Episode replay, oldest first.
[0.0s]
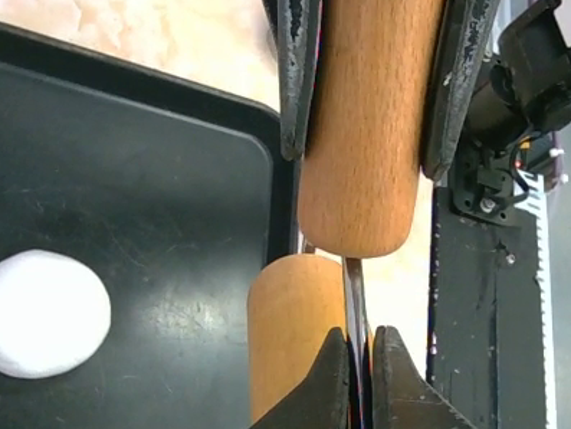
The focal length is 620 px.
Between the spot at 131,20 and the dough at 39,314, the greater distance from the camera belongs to the spot at 131,20.
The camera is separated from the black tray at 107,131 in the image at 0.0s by 446 millimeters.
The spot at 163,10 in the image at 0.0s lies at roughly 504 millimeters from the camera.
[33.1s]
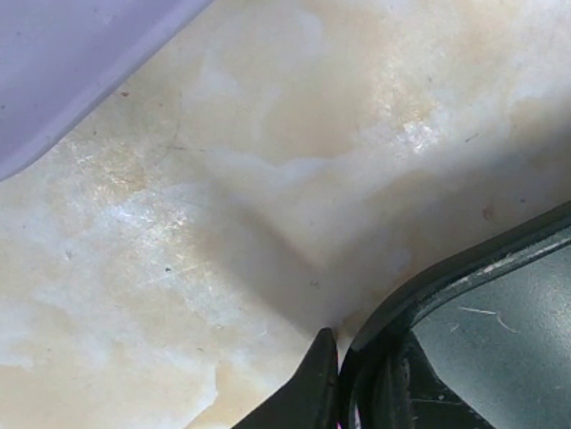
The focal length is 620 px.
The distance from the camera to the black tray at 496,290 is 143 millimeters.
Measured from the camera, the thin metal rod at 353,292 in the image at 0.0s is 145 millimeters away.
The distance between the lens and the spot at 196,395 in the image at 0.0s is 397 millimeters.
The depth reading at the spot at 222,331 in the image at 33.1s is 148 millimeters.
